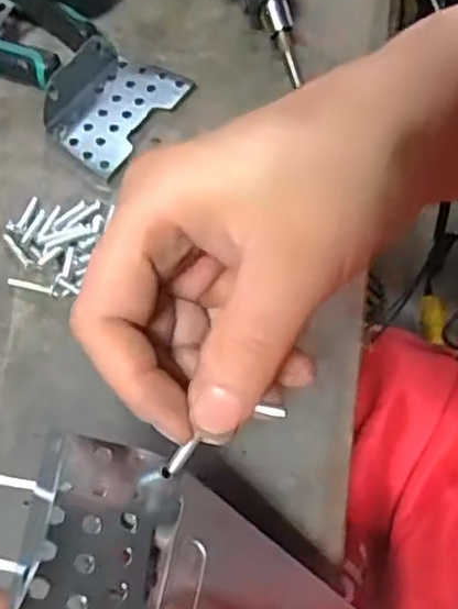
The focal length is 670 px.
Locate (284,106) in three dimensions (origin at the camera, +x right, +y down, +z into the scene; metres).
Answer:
(0.015, -0.053, 0.195)

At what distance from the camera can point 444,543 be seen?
357mm

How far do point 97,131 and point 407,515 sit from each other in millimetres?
265

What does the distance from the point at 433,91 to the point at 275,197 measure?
2.17 inches

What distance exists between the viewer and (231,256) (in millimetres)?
191

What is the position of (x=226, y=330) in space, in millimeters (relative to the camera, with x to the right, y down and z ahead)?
(-1, 7, 176)

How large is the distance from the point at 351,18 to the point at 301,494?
10.17 inches

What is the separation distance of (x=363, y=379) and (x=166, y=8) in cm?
24.0

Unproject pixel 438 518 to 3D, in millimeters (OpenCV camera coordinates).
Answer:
(119, 122, 373)

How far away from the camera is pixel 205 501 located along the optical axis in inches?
7.89

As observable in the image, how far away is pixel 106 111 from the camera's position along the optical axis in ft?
1.10

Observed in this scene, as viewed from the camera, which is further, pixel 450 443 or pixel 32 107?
pixel 450 443

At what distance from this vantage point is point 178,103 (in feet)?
1.13

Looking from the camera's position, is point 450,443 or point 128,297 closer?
point 128,297

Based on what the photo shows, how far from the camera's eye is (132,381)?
0.18 m

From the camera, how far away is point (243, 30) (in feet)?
1.22

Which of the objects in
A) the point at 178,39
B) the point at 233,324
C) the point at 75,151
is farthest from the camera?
the point at 178,39

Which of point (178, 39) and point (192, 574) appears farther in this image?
point (178, 39)

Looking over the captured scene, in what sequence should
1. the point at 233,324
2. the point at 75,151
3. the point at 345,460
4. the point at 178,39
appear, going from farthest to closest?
1. the point at 178,39
2. the point at 75,151
3. the point at 345,460
4. the point at 233,324

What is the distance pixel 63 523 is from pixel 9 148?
0.22m

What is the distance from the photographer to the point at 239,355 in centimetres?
17.6

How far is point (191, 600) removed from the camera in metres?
0.17
